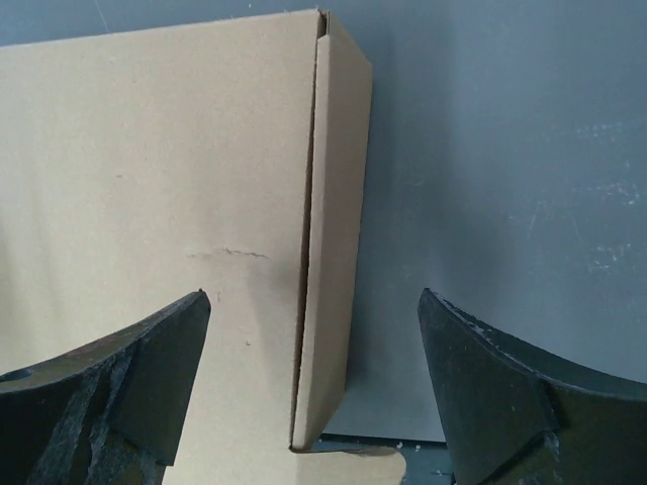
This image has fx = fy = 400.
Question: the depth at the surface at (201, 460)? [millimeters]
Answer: 195 millimeters.

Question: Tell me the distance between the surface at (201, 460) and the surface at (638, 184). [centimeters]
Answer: 23.7 centimeters.

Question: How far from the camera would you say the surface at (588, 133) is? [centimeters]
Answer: 17.0 centimeters.

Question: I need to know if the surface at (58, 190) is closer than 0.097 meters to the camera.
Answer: No.

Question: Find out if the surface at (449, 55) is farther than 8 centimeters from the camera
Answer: Yes.

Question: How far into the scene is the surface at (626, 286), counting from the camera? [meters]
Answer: 0.171 meters.

